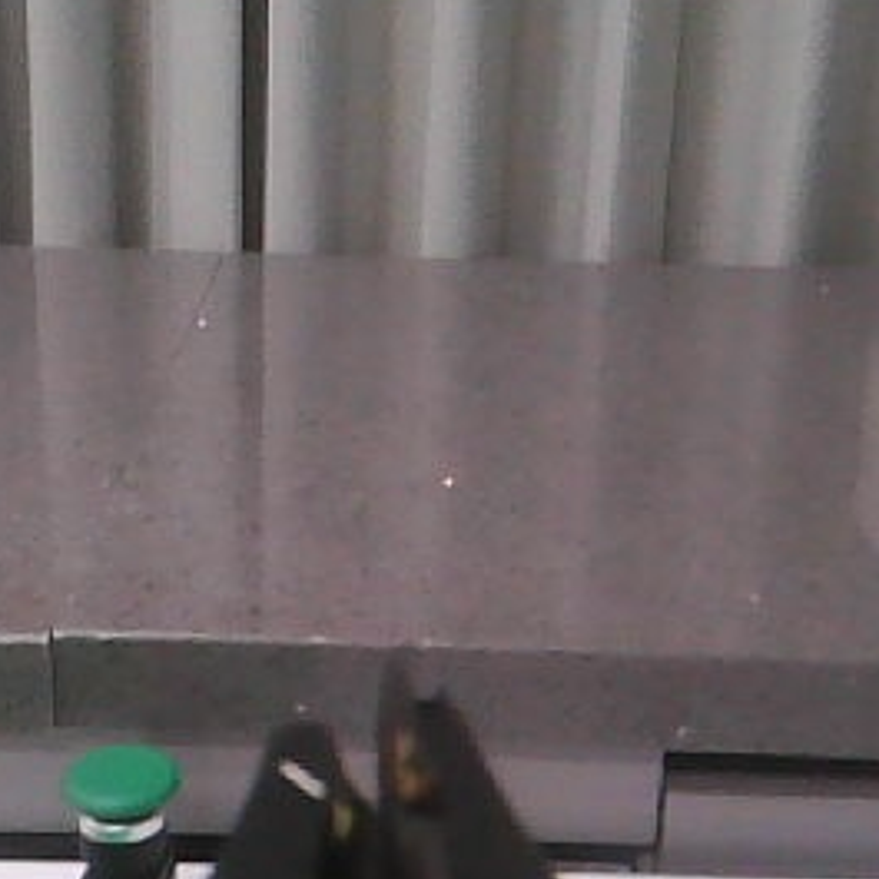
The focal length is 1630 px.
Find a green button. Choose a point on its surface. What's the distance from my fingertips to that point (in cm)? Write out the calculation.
Where the fingertips would meet: at (383, 844), depth ~ 11.7 cm
Green button: at (127, 781), depth ~ 54.0 cm
Forward = object depth - fingertip depth = 54.0 - 11.7 = 42.3 cm
Right of the fingertips ~ -7.4 cm
Down from the fingertips ~ 9.5 cm
Total distance = sqrt(forward**2 + right**2 + down**2) = sqrt(42.3**2 + (-7.4)**2 + 9.5**2) = 44.0 cm
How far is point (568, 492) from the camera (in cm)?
74.1
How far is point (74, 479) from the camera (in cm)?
73.7
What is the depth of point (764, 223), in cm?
120.7
